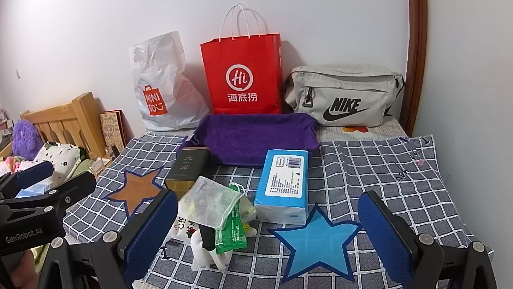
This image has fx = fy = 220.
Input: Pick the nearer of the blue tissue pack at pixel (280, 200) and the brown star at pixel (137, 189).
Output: the blue tissue pack
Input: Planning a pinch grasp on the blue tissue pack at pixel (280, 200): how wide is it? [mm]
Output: approx. 90 millimetres
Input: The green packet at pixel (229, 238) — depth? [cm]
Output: approx. 29.6 centimetres
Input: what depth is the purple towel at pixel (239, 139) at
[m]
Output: approx. 0.626 metres
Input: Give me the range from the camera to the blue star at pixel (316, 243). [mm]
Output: approx. 325 millimetres
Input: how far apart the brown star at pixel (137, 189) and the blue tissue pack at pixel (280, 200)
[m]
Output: approx. 0.368 metres
